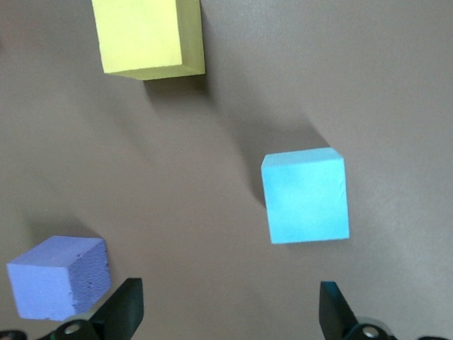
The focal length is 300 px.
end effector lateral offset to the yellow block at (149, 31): Left: 5.9 centimetres.
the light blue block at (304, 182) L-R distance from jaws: Right: 4.9 centimetres.
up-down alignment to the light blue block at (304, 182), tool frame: Up: 5.7 centimetres.
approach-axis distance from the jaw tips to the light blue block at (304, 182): 6.0 centimetres.
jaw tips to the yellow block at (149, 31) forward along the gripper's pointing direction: 5.4 centimetres.
